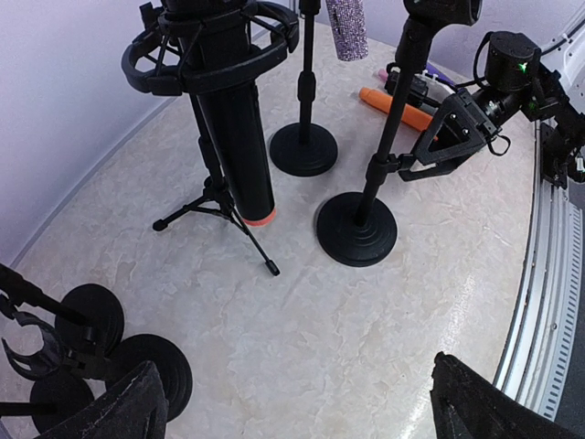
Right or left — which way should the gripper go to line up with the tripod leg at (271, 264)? left
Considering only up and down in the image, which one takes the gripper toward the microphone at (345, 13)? up
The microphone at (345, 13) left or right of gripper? right
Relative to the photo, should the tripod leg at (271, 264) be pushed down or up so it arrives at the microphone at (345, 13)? up
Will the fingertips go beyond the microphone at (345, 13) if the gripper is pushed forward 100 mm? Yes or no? No.
